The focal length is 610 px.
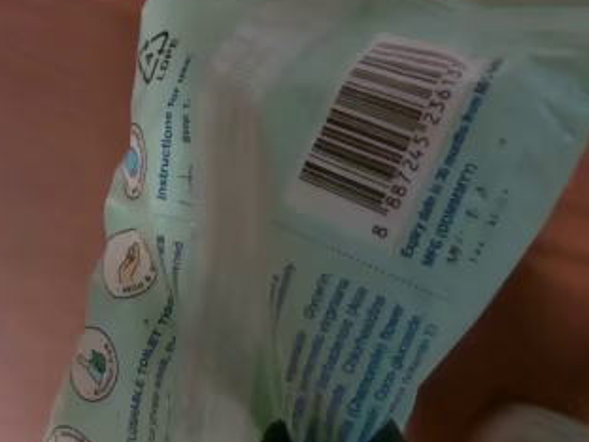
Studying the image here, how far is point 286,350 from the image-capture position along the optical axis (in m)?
0.090

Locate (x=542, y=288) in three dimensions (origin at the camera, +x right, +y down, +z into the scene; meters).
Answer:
(0.131, 0.035, 0.315)

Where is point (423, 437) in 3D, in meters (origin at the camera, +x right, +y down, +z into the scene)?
(0.062, 0.103, 0.285)

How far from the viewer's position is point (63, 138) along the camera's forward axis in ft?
0.697

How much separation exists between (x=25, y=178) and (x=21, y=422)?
0.272 feet

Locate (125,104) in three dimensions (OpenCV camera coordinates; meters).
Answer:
(-0.059, -0.041, 0.221)

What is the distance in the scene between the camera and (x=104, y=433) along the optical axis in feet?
0.493

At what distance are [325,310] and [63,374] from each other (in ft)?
0.511

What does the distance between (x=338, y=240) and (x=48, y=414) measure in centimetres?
16.4

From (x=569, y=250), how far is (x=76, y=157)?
0.821 ft

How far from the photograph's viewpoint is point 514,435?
289 mm

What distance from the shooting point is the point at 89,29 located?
0.704 ft

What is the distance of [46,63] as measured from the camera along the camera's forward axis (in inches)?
8.24

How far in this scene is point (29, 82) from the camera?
20.7 cm

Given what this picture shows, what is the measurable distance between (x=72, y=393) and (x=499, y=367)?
22.3 centimetres

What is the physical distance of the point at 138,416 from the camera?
15.0 cm

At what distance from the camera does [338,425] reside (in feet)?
0.281

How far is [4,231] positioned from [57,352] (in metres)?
0.045
